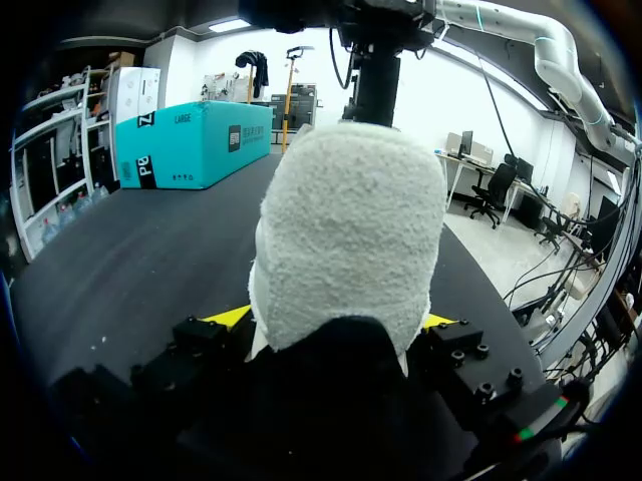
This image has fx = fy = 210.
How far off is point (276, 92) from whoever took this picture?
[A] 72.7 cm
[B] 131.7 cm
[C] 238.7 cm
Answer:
[C]
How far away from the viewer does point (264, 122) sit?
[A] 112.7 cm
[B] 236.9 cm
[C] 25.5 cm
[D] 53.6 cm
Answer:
[D]
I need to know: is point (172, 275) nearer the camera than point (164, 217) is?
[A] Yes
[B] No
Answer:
[A]
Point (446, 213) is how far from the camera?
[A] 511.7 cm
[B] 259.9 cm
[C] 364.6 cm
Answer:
[B]
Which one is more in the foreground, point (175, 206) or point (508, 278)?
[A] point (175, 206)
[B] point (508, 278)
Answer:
[A]
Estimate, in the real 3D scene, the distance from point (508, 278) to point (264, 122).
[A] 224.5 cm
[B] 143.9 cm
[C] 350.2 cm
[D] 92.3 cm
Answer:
[A]
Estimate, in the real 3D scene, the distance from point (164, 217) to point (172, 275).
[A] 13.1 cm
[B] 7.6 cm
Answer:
[A]
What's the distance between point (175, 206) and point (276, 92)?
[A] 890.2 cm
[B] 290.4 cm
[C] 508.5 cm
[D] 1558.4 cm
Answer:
[B]
